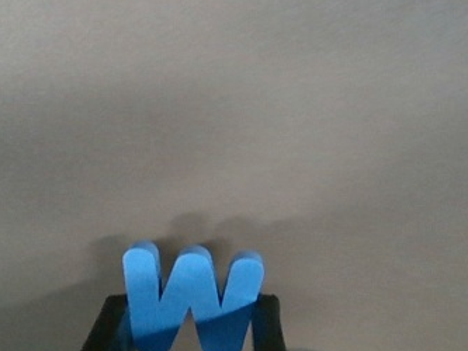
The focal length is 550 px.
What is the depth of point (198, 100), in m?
0.168
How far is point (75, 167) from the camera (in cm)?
17.0
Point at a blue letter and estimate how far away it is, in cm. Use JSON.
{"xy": [159, 310], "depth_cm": 14.6}
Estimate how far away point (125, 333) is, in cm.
14.4
